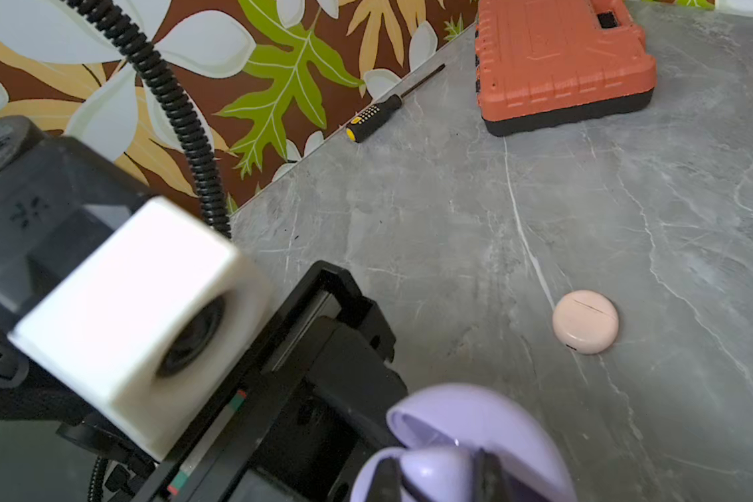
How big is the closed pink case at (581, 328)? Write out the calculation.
Actual span ≈ 4.8 cm
Opposite edges: (570, 348), (602, 295)
Span in the image = √((602 - 570)² + (348 - 295)²) = 62 px
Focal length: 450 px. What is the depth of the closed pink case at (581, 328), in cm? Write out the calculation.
Distance from the camera = focal length × actual span / span in the image = 450 × 4.8 / 62 = 34.8 cm
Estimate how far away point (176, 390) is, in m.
0.086
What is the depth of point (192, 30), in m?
0.536
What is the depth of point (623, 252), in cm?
40.2
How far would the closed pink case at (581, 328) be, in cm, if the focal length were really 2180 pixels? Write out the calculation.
Distance from the camera = focal length × actual span / span in the image = 2180 × 4.8 / 62 = 168.8 cm
